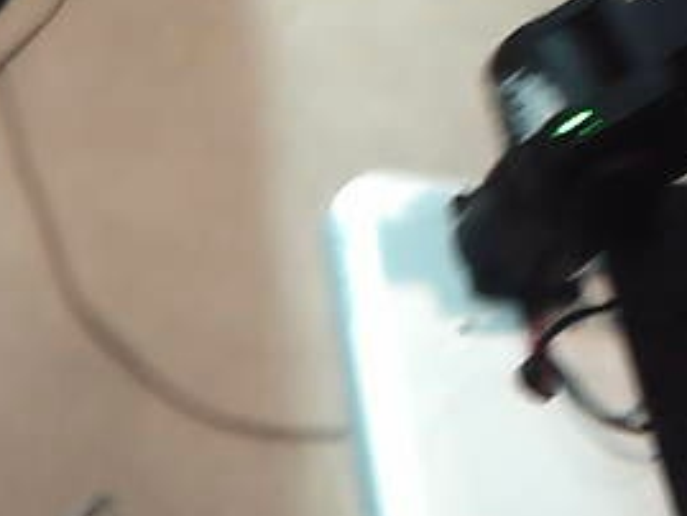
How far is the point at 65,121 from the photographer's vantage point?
1568mm

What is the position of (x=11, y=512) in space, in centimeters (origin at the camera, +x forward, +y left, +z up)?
(124.9, 35.8, -27.4)

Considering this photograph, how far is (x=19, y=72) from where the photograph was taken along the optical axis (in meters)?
1.584

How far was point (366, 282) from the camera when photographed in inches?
21.22

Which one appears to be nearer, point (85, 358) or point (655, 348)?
point (655, 348)

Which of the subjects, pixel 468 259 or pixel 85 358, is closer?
pixel 468 259

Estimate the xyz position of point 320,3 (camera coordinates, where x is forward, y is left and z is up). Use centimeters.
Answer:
(189.1, 3.7, 42.0)

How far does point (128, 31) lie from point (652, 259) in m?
1.280

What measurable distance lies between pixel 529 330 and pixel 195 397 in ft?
2.996

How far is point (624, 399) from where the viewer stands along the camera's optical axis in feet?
1.802

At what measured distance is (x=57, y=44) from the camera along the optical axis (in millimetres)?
1636

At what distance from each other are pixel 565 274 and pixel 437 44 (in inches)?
57.94

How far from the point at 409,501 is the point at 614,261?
0.481 feet

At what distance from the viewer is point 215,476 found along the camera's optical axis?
4.470 feet

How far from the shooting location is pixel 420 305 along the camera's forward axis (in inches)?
21.37

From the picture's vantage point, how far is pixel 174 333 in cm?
144.8

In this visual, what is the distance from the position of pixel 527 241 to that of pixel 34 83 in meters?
1.213

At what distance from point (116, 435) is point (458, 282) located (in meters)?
0.870

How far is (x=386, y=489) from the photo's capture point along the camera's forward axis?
48.3cm

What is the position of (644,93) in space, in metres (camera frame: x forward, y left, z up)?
(0.449, -0.114, 0.063)
